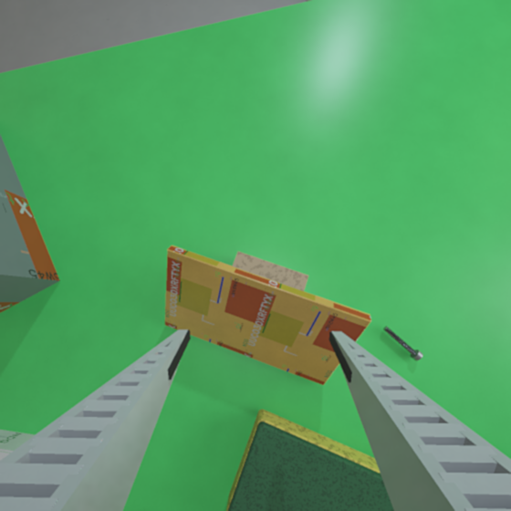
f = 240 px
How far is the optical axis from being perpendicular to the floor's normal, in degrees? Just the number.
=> 79
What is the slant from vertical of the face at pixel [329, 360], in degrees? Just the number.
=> 47
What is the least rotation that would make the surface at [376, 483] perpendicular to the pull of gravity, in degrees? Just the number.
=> 1
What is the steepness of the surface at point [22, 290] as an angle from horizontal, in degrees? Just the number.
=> 90
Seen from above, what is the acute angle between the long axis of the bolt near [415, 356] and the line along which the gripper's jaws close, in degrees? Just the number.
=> 42
